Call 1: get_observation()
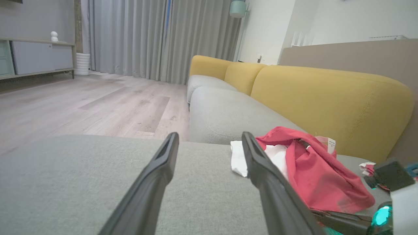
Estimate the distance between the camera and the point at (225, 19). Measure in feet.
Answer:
I'd say 10.7 feet.
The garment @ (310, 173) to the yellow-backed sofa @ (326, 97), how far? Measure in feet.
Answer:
The distance is about 2.2 feet.
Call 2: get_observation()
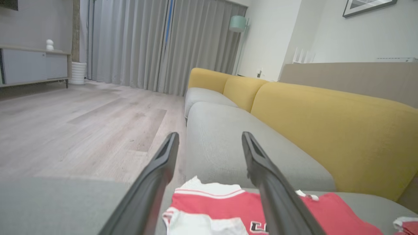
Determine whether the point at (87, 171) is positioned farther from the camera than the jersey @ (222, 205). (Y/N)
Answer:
Y
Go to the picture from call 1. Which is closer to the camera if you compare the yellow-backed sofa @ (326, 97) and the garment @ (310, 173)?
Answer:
The garment is nearer the lens.
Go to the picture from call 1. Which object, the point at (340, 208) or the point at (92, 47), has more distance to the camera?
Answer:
The point at (92, 47) is more distant.
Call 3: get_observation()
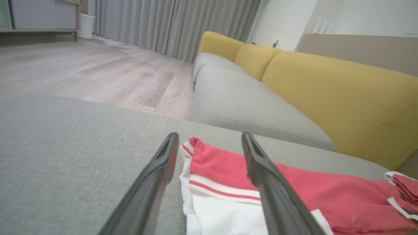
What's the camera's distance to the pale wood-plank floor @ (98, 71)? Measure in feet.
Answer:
Looks like 4.7 feet.
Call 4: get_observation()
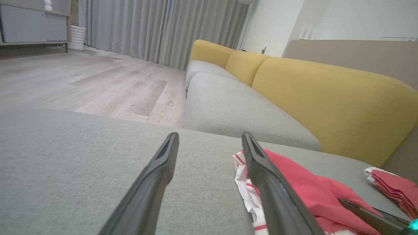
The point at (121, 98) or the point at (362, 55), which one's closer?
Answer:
The point at (362, 55), I think.
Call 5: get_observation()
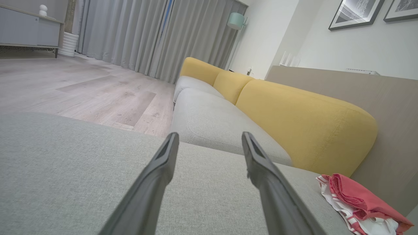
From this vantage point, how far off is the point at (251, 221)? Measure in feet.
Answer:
About 0.8 feet from the camera.
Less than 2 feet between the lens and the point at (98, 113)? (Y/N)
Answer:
N
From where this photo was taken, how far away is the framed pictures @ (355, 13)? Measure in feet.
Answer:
4.1 feet, roughly.
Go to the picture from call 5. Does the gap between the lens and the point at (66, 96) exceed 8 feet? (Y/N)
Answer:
N
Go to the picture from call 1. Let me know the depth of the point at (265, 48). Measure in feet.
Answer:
Roughly 7.0 feet.
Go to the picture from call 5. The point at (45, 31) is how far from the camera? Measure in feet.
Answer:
Looks like 5.9 feet.
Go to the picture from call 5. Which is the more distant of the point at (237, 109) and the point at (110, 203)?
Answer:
I think the point at (237, 109).
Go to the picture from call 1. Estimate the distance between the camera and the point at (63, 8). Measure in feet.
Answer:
That's 7.5 feet.
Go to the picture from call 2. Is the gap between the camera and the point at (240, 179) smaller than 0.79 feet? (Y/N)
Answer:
N
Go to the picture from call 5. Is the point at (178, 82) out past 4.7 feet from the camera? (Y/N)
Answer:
Y
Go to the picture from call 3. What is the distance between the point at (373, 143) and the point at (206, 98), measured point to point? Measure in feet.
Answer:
I get 2.3 feet.
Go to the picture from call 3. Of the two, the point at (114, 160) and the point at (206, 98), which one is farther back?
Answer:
The point at (206, 98) is further away.
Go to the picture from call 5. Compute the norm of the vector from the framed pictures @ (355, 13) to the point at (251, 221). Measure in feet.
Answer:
Roughly 6.2 feet in a straight line.
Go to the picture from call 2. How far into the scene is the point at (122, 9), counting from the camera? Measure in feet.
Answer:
About 9.6 feet.
